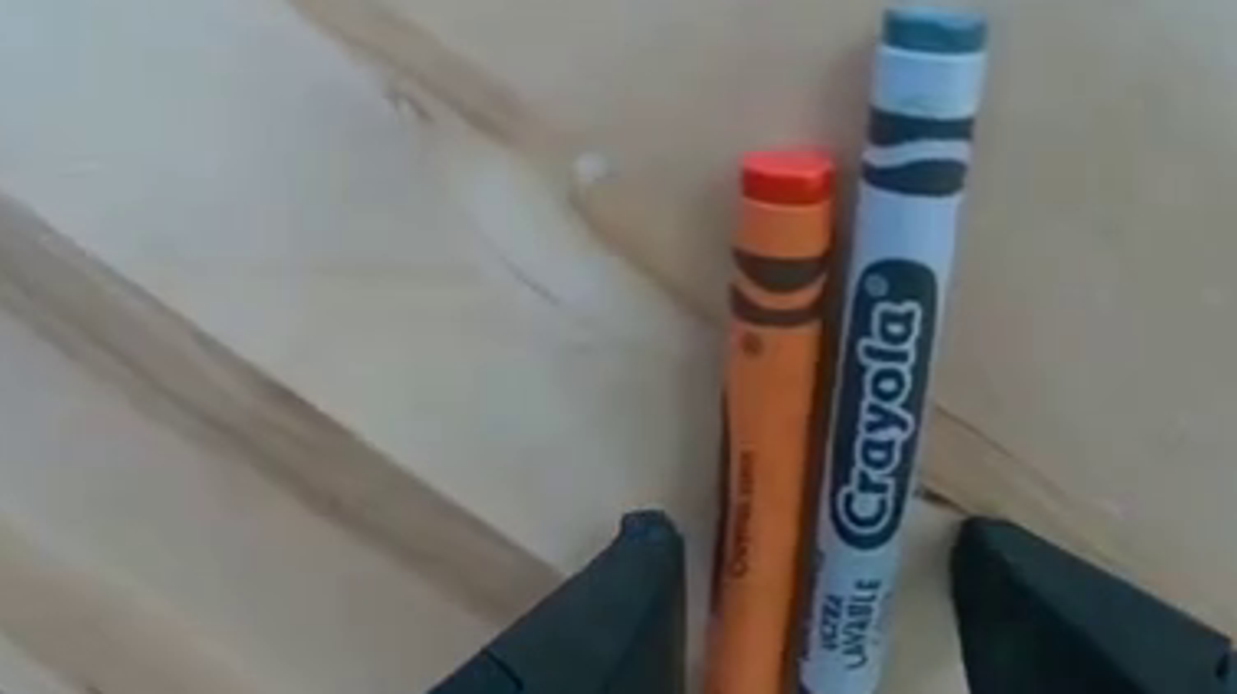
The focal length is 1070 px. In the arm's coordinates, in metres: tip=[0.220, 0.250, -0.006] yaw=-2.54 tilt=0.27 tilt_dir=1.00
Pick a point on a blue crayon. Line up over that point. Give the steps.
Blue crayon: pixel (876, 393)
Where the gripper would land: (841, 555)
Offset right in the image ≈ 0.003 m
Offset up in the image ≈ 0.021 m
Image right, in the arm's axes = (cos(yaw), sin(yaw)) = (cos(-2.54), sin(-2.54)) = (-0.824, -0.566)
Image up, in the arm's axes = (-sin(yaw), cos(yaw)) = (0.566, -0.824)
Move = offset right × image right + offset up × image up = 0.003 × (-0.824, -0.566) + 0.021 × (0.566, -0.824) = (0.009, -0.019) m
Target = tip + move = (0.220, 0.250) + (0.009, -0.019) = (0.229, 0.231) m
Distance to move = √(0.009² + (-0.019)²) = 0.021 m
Lined up before moving (within 0.02 m)? 0.021 ≥ 0.02, so no
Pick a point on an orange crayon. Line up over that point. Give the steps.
Orange crayon: pixel (751, 491)
Where the gripper would land: (841, 555)
Offset right in the image ≈ -0.008 m
Offset up in the image ≈ 0.009 m
Image right, in the arm's axes = (cos(yaw), sin(yaw)) = (cos(-2.54), sin(-2.54)) = (-0.824, -0.566)
Image up, in the arm's axes = (-sin(yaw), cos(yaw)) = (0.566, -0.824)
Move = offset right × image right + offset up × image up = -0.008 × (-0.824, -0.566) + 0.009 × (0.566, -0.824) = (0.012, -0.003) m
Target = tip + move = (0.220, 0.250) + (0.012, -0.003) = (0.232, 0.247) m
Distance to move = √(0.012² + (-0.003)²) = 0.012 m
Lined up before moving (within 0.02 m)? 0.012 < 0.02, so yes
